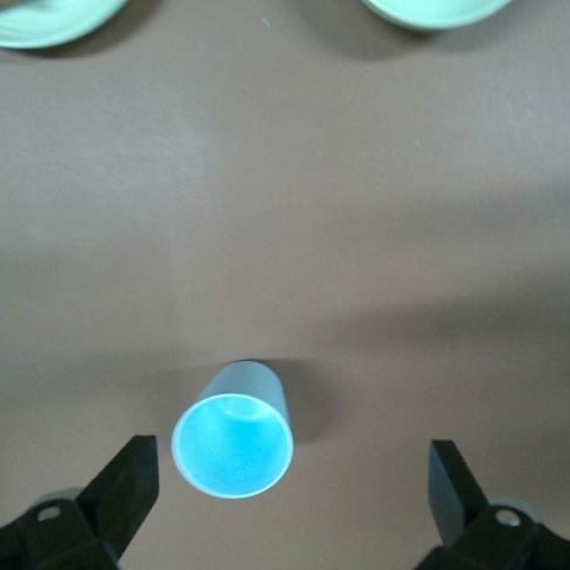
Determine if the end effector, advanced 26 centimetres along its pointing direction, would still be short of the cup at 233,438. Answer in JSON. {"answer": false}
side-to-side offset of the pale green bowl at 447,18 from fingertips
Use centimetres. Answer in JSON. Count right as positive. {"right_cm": 8.8}
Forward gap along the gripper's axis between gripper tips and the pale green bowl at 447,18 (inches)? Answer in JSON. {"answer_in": 5.7}
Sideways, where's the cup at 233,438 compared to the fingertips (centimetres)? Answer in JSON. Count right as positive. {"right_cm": -6.0}
